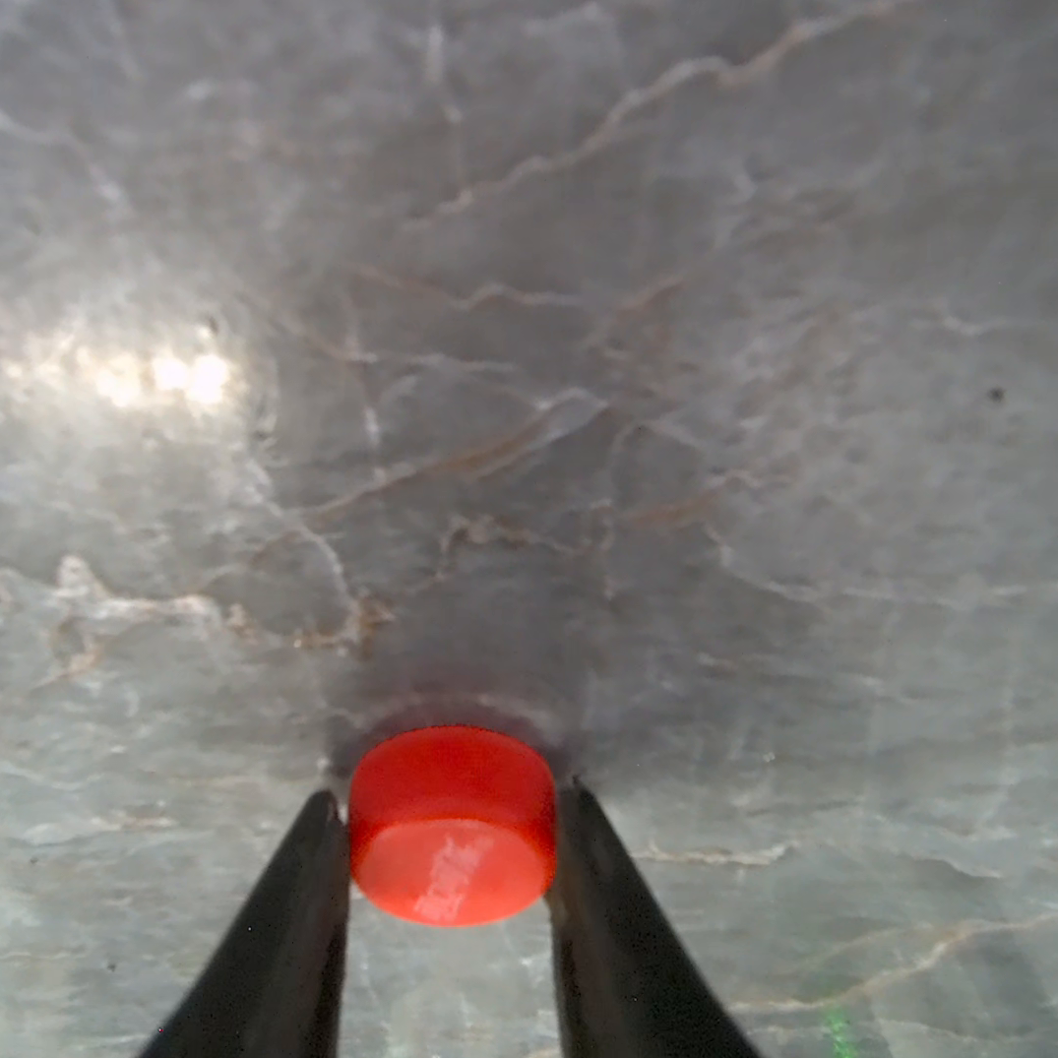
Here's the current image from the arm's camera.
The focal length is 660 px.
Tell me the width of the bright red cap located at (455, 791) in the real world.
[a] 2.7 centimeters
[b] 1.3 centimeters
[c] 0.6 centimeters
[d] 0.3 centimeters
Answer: [a] 2.7 centimeters
